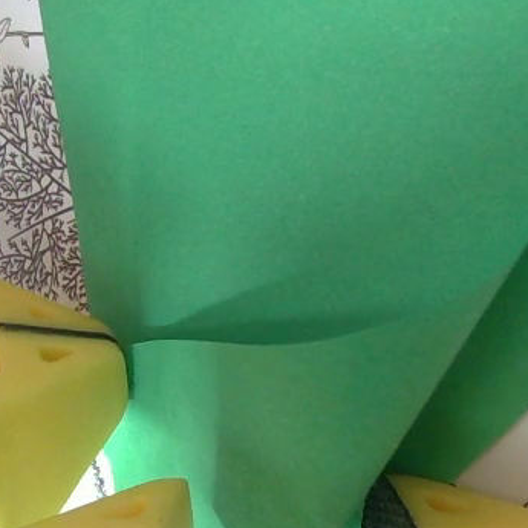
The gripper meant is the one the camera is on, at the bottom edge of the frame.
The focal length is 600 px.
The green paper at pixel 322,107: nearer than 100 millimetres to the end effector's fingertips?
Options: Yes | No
Yes
